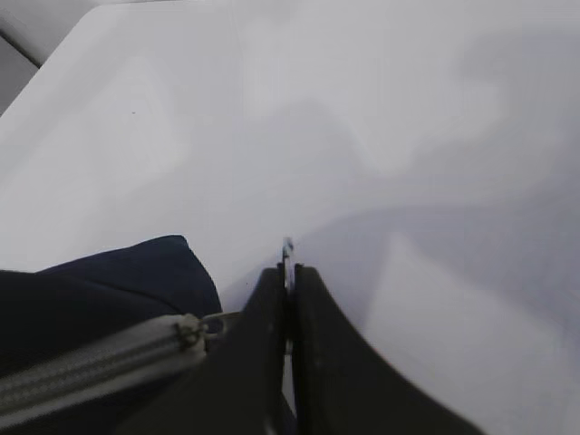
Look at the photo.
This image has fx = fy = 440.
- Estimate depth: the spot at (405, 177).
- About 286 mm from the camera.
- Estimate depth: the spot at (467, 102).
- About 293 mm from the camera.
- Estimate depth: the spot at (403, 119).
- About 309 mm from the camera.
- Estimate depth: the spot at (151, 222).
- About 367 mm from the camera.
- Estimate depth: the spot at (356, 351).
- About 78 mm from the camera.
